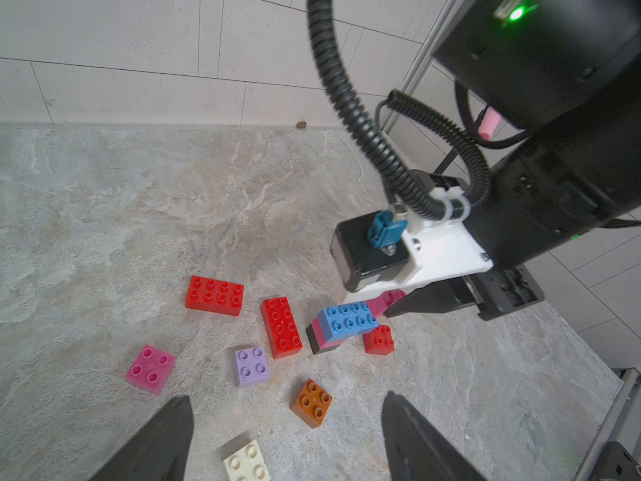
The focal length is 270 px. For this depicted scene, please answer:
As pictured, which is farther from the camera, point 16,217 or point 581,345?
point 581,345

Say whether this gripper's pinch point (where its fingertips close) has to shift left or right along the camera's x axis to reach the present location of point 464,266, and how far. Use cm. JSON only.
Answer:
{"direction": "right", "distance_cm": 9.3}

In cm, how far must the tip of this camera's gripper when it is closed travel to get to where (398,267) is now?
8.6

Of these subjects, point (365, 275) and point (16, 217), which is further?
point (16, 217)

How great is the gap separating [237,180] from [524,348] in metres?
0.537

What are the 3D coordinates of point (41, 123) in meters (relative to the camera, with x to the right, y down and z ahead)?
(-0.432, -0.170, 0.372)

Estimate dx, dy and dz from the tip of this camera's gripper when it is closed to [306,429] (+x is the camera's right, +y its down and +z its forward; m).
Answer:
(-0.004, 0.125, 0.173)

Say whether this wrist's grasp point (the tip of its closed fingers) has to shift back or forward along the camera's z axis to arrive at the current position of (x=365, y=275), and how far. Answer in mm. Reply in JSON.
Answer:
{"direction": "forward", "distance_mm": 46}

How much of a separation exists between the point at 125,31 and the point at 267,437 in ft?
1.736

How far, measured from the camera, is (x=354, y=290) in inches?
5.91

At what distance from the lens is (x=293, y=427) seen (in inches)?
10.31

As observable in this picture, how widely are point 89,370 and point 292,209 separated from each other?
12.74 inches

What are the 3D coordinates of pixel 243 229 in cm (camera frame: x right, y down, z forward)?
(-11.5, -1.4, 38.5)

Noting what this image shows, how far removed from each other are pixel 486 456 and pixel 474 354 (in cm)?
12.4

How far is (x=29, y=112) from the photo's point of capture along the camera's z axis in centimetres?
35.9

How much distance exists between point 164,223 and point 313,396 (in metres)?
0.273

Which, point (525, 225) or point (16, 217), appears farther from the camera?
point (16, 217)

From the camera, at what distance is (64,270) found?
25.6 cm

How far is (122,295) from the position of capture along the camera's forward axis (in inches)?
10.50

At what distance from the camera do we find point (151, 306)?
0.273 metres

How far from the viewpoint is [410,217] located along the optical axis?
0.152 m

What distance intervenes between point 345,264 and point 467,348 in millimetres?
371

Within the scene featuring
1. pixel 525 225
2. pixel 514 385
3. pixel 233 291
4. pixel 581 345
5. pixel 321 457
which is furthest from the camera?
pixel 581 345

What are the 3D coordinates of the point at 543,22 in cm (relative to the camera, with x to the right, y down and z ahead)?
(7.9, -7.3, 11.1)

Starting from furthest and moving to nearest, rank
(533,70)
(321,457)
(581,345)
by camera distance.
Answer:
(581,345), (321,457), (533,70)

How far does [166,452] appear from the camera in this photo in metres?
0.067

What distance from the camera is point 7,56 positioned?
1.027ft
